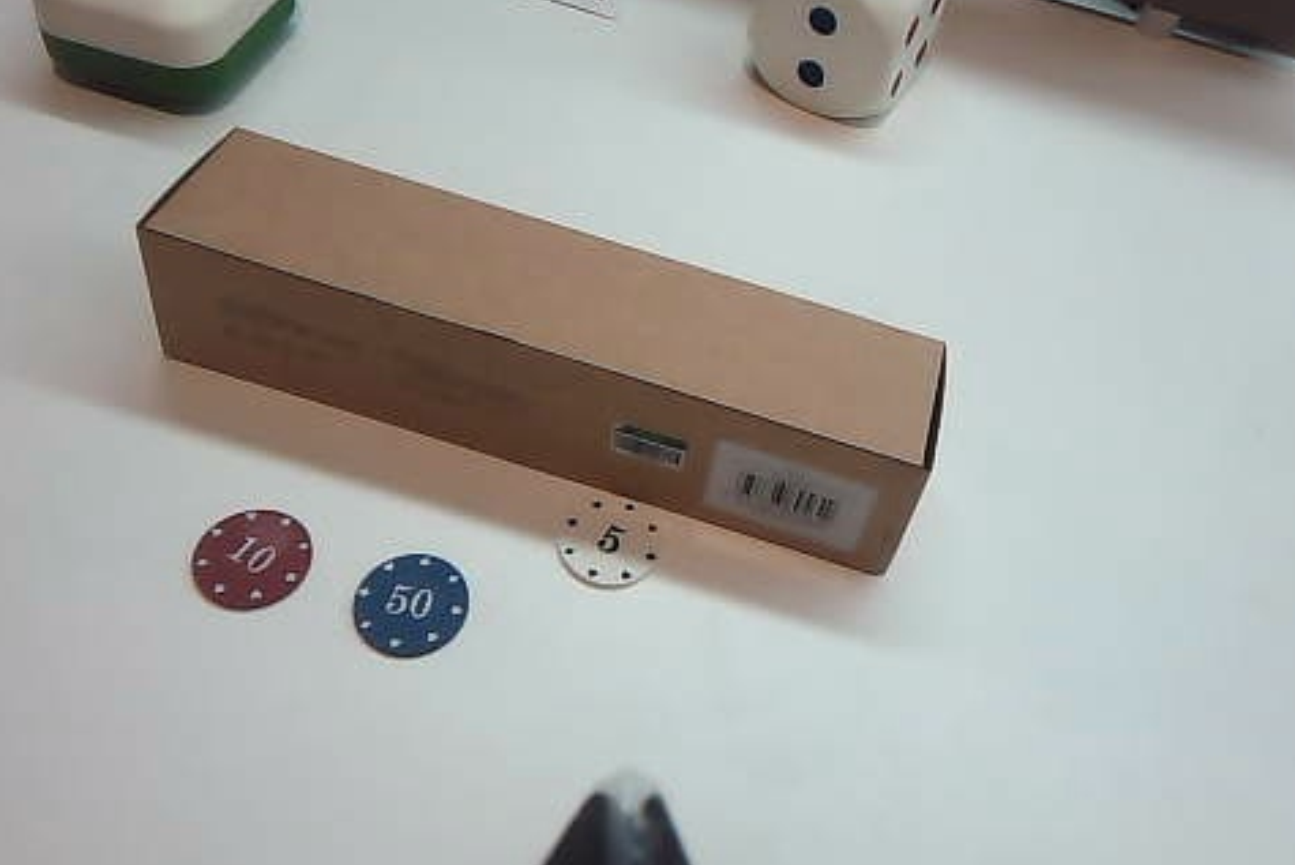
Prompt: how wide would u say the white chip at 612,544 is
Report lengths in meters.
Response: That'd be about 0.036 m.

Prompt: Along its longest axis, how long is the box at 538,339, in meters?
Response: close to 0.289 m

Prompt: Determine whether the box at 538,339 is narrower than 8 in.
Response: yes

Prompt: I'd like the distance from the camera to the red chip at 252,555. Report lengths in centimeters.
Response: 43.3 cm or so.

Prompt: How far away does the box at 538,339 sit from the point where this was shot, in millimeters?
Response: Somewhere near 437 mm.

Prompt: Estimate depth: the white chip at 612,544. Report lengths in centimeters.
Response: That's 46.0 cm.

